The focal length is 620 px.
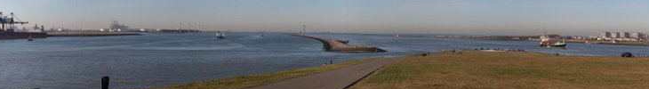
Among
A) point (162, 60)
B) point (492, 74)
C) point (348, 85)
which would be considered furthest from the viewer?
point (162, 60)

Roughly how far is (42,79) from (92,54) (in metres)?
43.4

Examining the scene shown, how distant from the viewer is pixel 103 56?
72.8 m

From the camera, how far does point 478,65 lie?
37076 millimetres

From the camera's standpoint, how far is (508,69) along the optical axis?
3212cm

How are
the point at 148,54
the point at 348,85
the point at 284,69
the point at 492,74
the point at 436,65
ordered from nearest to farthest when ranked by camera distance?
the point at 348,85 < the point at 492,74 < the point at 436,65 < the point at 284,69 < the point at 148,54

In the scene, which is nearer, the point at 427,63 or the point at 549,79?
the point at 549,79

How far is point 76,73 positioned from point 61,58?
27204mm

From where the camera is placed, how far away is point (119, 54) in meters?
78.9

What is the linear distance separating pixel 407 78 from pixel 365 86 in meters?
3.95

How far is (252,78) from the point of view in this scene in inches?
1133

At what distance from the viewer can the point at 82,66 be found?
51.4 metres

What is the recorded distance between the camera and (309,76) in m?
27.5

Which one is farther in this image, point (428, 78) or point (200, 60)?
point (200, 60)

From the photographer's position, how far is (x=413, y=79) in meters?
25.0

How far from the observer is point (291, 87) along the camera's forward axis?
2162 centimetres

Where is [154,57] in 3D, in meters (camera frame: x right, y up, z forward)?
(-19.25, -1.46, 70.57)

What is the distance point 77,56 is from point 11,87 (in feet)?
140

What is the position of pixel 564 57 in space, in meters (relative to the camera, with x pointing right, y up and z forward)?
(21.37, -1.15, 54.15)

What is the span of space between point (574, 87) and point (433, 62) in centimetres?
1954

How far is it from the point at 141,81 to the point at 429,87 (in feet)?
64.6

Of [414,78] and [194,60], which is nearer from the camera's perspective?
[414,78]

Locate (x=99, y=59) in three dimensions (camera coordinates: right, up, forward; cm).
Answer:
(-2352, -153, 6536)
